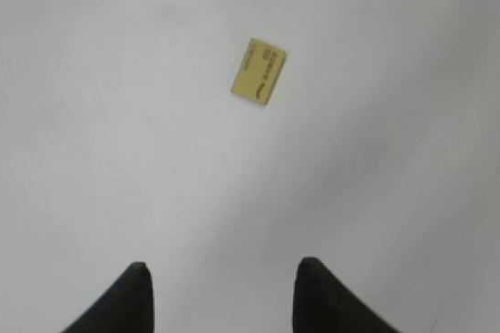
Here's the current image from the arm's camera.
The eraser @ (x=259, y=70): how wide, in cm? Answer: 2.2 centimeters wide.
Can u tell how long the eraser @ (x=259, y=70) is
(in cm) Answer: 3.2 centimeters, roughly.
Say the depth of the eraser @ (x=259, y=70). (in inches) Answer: I'd say 9.7 inches.
